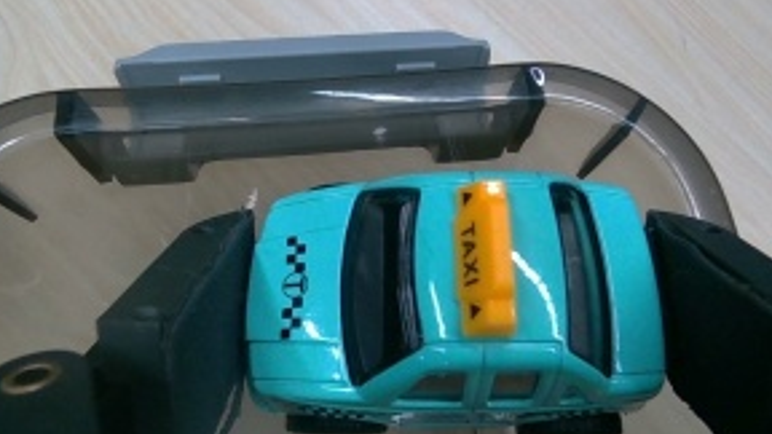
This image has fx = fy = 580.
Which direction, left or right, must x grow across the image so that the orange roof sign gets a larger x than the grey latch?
right
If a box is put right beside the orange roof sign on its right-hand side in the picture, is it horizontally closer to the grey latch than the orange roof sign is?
no
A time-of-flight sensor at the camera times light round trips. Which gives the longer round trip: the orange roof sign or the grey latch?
the grey latch
